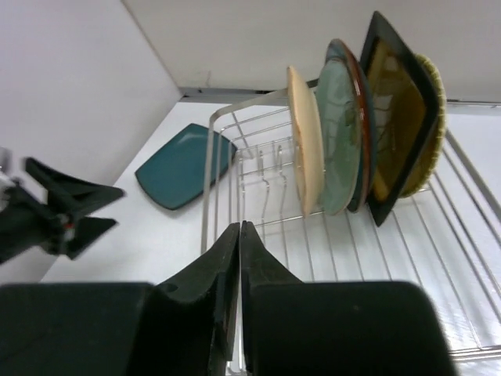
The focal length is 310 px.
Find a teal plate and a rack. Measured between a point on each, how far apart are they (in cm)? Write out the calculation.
Teal plate: at (340, 123), depth ≈ 36.0 cm
Rack: at (437, 242), depth ≈ 38.9 cm
Difference across the image ≈ 19.5 cm
Depth difference = 38.9 − 36.0 = 2.9 cm
Distance = √(difference across the image² + depth difference²) = √(19.5² + 2.9²) = 19.7 cm
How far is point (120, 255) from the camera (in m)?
0.55
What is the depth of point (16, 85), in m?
0.52
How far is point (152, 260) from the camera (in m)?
0.52
